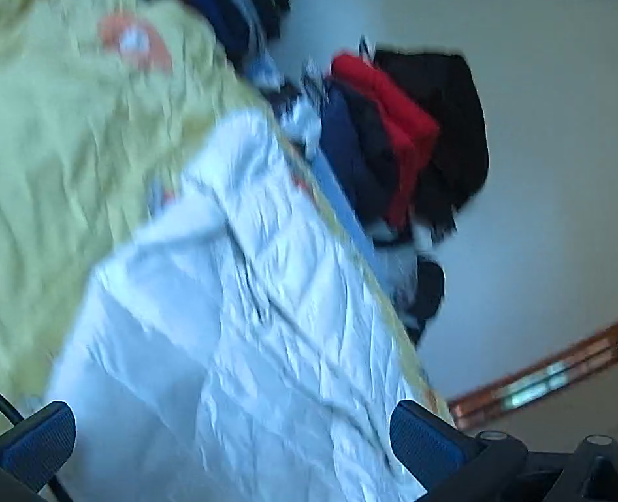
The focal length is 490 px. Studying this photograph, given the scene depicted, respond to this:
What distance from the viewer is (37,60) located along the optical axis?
0.26 metres

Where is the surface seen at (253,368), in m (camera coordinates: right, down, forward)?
(-0.035, 0.076, 0.313)

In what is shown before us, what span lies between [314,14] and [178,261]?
259.0cm

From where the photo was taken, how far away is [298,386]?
0.36m

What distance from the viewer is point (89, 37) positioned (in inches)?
13.59

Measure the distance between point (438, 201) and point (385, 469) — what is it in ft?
5.36

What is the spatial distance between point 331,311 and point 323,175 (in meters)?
0.61

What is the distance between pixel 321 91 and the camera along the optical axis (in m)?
1.76

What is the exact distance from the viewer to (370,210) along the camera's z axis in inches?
73.33

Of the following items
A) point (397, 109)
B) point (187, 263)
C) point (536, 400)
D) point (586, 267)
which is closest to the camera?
point (187, 263)

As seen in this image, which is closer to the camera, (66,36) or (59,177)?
(59,177)

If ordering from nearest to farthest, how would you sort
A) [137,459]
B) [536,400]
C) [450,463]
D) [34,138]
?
[450,463], [137,459], [34,138], [536,400]

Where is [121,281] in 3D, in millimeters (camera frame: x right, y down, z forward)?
(-94, 15, 236)

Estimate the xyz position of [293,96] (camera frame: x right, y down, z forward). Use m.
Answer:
(-0.024, -0.302, 0.931)

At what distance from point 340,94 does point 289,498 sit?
170.7 cm

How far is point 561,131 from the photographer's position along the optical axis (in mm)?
2239

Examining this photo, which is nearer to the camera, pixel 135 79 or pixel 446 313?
pixel 135 79

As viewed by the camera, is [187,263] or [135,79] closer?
[187,263]

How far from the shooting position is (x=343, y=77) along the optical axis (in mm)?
1900

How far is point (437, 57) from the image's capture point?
6.382ft

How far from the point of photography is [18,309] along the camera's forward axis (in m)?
0.17

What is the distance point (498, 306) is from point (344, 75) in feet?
4.41

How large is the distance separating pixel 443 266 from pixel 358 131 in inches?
38.28
